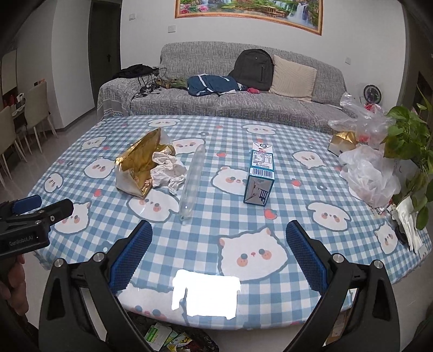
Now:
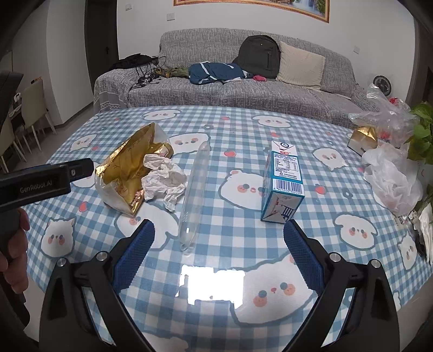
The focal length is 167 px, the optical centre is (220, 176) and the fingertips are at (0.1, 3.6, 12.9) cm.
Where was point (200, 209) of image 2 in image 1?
[196, 193]
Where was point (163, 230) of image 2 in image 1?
[167, 208]
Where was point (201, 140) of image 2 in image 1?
[198, 144]
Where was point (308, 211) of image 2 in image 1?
[283, 197]
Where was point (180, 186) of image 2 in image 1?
[181, 176]
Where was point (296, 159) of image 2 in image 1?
[271, 155]
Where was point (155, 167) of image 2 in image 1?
[161, 162]
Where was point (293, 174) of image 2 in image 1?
[266, 165]
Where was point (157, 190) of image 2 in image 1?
[163, 179]
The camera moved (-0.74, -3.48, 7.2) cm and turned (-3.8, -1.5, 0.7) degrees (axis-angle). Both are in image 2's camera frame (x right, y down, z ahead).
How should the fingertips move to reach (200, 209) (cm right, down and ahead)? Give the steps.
In image 1: (196, 193)
Lens distortion: small
Corrected for the turn = (196, 193) rotated by (3.8, 1.5, -0.7) degrees = (201, 182)
Disparity in y = 182 - 209 = -27 px
Pixels from centre = 182 - 176 = 6 px
Depth = (focal length · move down - pixels from centre · move ahead) / disparity = (167 · (-3.48) - 6 · 7.2) / (-27) = (-581.16 - 43.2) / (-27) = -624.36 / (-27) = 23.1 cm
Right of the camera ≈ -2.9 cm
Down from the camera ≈ 4.7 cm
Offset = (right, down, depth) - fingertips = (-2.9, 4.7, 23.1) - (0.1, 3.6, 12.9) = (-3.0, 1.1, 10.2) cm
Between the fingers? no
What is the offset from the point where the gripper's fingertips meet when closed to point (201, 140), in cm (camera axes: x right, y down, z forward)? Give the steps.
In image 1: (198, 144)
Lens distortion: small
Corrected for the turn = (198, 144) rotated by (3.8, 1.5, -0.7) degrees = (202, 133)
Disparity in y = 133 - 140 = -7 px, too small to triangulate
Depth by eye ≈ 36.0 cm
Right of the camera = (x - centre x) · depth / focal length = (201 - 220) · 36.0 / 167 = -4.1 cm
Down from the camera = (y - centre y) · depth / focal length = (140 - 176) · 36.0 / 167 = -7.8 cm
Offset = (right, down, depth) - fingertips = (-4.1, -7.8, 36.0) - (0.1, 3.6, 12.9) = (-4.2, -11.4, 23.1) cm
Between the fingers? no
